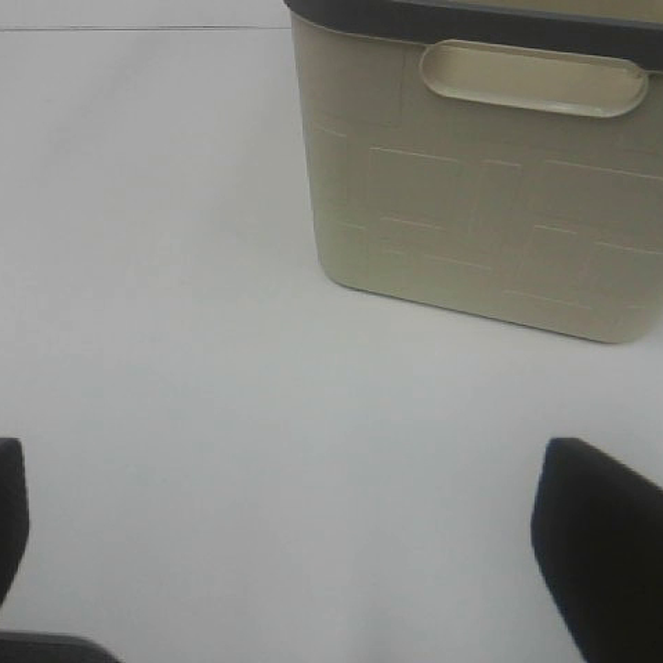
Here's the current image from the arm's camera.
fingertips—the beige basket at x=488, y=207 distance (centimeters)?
28.1 cm

